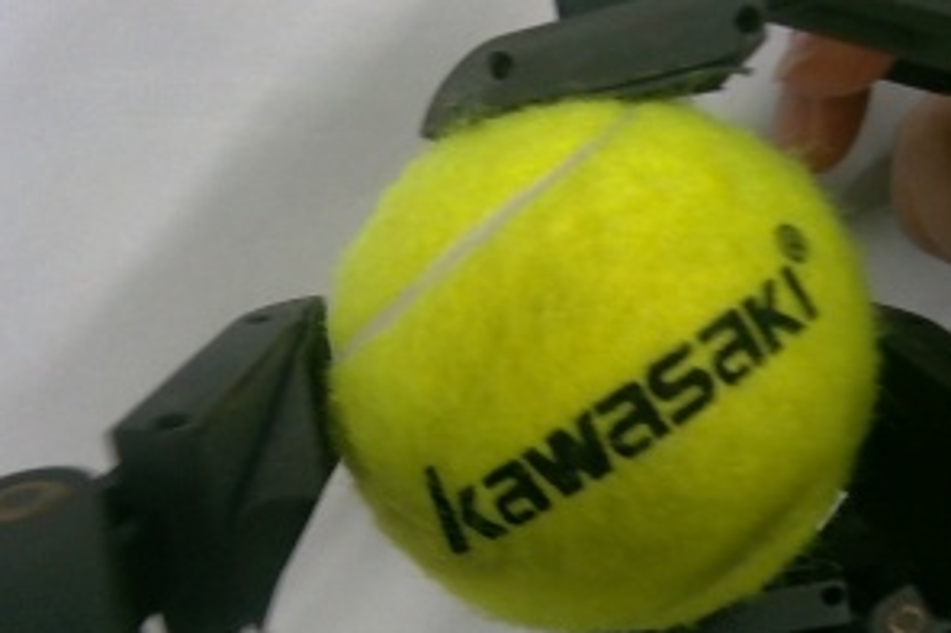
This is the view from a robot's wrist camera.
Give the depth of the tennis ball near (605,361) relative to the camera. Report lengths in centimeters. Approximately 7.6 cm.
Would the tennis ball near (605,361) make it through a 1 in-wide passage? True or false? false
